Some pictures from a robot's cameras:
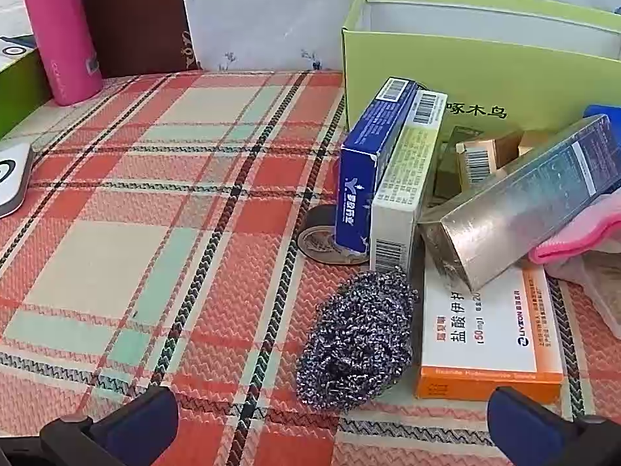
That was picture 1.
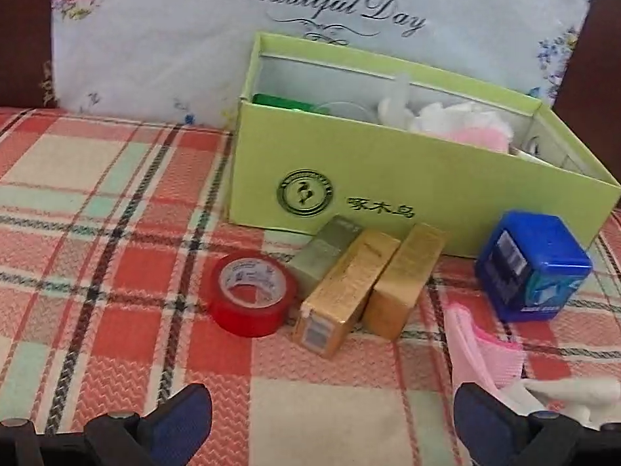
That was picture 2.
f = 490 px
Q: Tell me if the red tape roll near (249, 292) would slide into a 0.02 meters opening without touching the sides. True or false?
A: false
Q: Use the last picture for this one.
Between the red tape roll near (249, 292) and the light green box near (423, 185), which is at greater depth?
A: light green box
